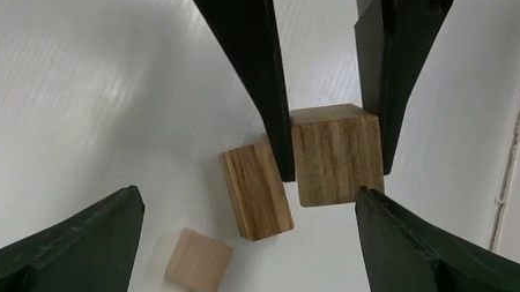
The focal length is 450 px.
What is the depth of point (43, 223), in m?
0.27
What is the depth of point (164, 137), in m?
0.30
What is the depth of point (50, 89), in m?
0.28
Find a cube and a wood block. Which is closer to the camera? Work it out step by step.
Cube: at (200, 259), depth ≈ 27.1 cm
Wood block: at (336, 139), depth ≈ 15.5 cm
Depths: 15.5 < 27.1
Closer to the camera: wood block
